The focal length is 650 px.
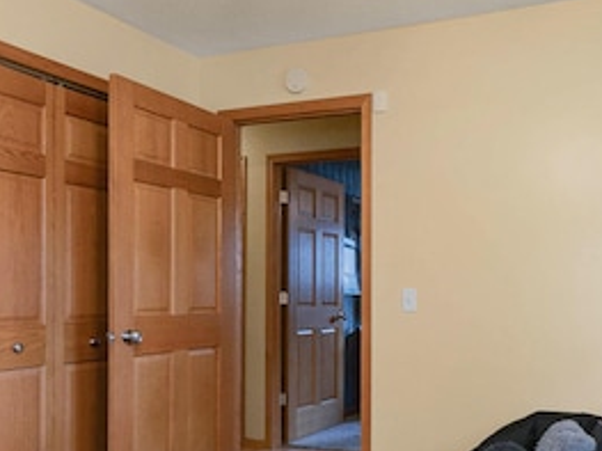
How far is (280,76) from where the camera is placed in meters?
3.63

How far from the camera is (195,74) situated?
3.93 meters

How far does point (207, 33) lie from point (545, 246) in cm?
200

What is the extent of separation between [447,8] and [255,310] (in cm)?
269

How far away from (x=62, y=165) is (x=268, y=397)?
2.40 meters

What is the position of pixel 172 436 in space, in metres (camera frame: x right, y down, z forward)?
(-0.58, 1.00, 3.16)

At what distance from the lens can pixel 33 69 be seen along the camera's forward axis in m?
3.05

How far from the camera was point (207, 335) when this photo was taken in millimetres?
3406

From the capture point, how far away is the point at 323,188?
18.0 ft

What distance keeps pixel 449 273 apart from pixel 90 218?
5.40ft

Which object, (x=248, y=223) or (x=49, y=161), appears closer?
(x=49, y=161)

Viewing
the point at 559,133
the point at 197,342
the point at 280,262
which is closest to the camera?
the point at 559,133

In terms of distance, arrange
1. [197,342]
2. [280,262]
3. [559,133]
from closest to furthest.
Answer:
1. [559,133]
2. [197,342]
3. [280,262]

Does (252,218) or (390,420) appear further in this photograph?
(252,218)

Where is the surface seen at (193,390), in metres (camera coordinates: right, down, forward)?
(-0.50, 0.82, 3.30)

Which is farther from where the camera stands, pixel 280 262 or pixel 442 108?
pixel 280 262

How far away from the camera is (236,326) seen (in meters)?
3.59

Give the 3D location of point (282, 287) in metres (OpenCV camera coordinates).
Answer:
(-0.11, 0.47, 4.94)

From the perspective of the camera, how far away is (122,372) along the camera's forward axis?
9.49 feet

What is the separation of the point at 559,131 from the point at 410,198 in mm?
764

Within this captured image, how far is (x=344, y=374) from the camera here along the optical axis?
5727 mm

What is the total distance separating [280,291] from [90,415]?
1995 millimetres

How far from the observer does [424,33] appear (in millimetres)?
3209
